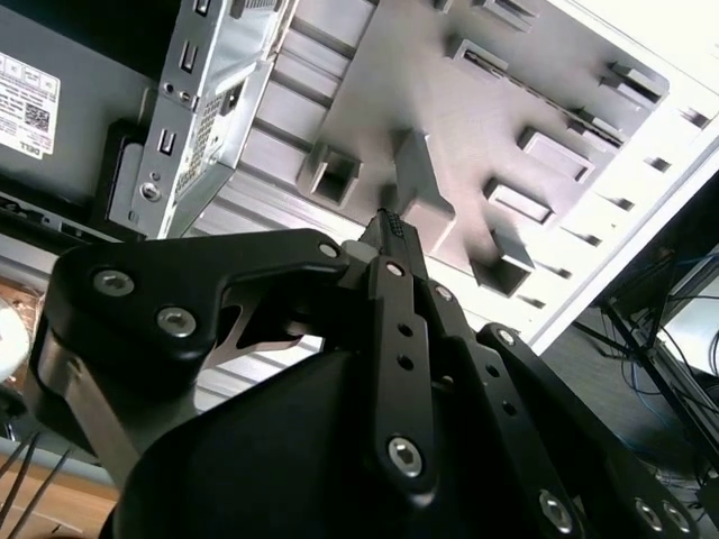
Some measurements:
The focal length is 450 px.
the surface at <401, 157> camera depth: 33.6 cm
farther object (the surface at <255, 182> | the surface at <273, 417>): The surface at <255, 182>
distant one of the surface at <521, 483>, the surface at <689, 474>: The surface at <689, 474>
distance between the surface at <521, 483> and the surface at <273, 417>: 4.0 cm
